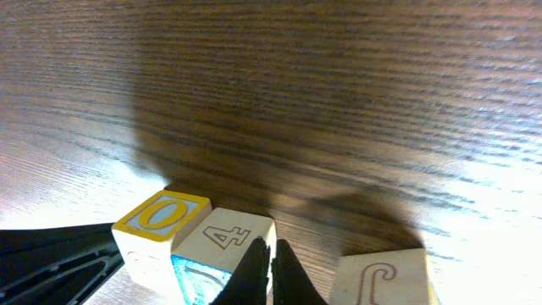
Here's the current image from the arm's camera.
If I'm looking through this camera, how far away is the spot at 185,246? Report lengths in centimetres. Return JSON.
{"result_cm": 10.0}
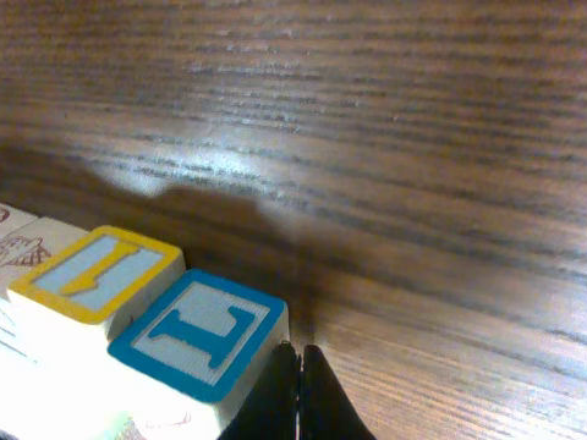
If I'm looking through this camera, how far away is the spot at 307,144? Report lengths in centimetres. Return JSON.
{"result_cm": 7.2}
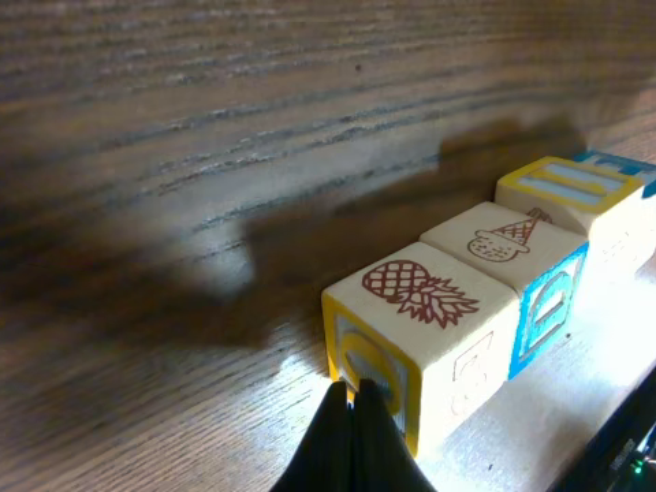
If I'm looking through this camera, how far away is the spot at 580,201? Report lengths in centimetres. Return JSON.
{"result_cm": 11.1}
